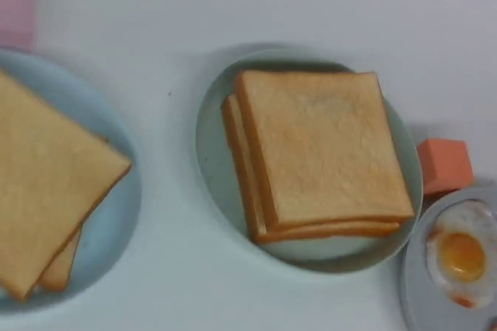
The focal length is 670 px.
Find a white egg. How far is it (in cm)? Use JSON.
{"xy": [465, 242], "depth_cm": 53.1}
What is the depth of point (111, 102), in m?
0.493
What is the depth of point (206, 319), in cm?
45.6
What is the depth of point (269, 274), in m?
0.484
